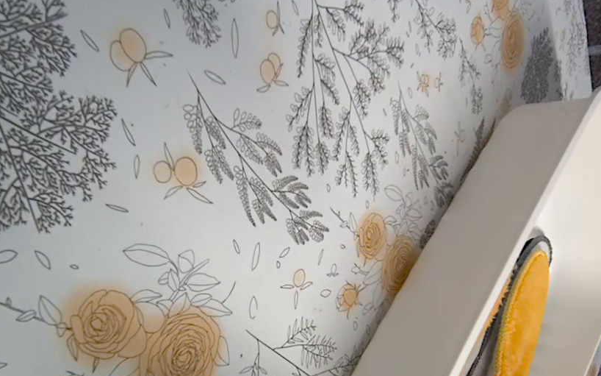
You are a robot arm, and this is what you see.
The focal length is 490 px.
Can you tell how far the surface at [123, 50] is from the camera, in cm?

around 18.7 cm

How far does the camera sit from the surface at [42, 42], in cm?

around 16.8 cm

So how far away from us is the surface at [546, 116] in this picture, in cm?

around 36.2 cm

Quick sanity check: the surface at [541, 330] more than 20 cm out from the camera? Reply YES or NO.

YES

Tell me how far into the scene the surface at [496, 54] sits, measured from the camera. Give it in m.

around 0.393 m

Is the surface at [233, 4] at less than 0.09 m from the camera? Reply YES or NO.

NO

